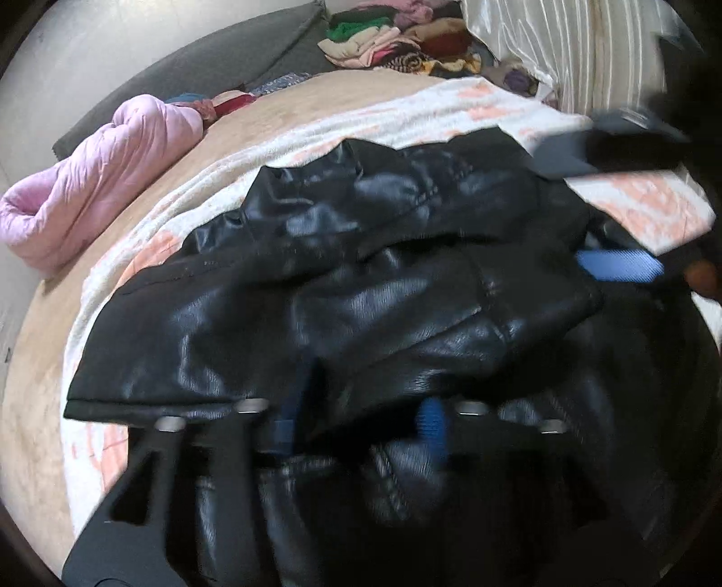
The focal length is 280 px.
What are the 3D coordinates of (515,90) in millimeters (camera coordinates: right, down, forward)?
(833, -1063, 1033)

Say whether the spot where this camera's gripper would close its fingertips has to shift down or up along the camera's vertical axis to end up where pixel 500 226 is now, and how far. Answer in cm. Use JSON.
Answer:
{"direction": "up", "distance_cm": 7.9}

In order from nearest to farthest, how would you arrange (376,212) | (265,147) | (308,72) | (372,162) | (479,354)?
1. (479,354)
2. (376,212)
3. (372,162)
4. (265,147)
5. (308,72)

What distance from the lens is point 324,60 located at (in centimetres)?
140.9

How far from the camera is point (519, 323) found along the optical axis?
11.0 cm

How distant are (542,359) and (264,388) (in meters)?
0.16

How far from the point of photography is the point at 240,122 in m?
0.85

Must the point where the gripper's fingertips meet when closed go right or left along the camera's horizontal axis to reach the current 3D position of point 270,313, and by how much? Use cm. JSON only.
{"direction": "left", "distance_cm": 5.9}

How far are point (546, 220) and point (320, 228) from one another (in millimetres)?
191

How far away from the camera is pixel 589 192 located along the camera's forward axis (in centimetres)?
22.6

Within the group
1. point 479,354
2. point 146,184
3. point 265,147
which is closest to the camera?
point 479,354

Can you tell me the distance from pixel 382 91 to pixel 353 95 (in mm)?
96

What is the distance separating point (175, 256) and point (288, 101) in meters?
0.94

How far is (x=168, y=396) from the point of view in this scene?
13.8cm

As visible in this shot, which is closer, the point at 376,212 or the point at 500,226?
the point at 500,226

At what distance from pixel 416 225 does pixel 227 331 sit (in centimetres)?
15.7

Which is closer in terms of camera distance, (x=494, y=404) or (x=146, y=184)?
(x=494, y=404)

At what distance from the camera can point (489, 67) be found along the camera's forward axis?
117.0 cm

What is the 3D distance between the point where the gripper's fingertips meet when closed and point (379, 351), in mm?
12

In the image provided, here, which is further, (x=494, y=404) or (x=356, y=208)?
(x=356, y=208)

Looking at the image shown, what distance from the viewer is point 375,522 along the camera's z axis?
0.09 metres

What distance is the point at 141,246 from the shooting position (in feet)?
1.06

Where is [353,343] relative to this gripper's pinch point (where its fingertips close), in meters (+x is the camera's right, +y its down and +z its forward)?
(-0.004, -0.005, 0.018)

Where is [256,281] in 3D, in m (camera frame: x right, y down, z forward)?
(-0.074, -0.005, 0.188)

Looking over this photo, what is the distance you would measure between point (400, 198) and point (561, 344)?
0.553 feet

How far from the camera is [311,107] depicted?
69.4 cm

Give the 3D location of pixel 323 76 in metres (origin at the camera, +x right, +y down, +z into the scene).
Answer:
(-0.210, -1.209, 1.243)
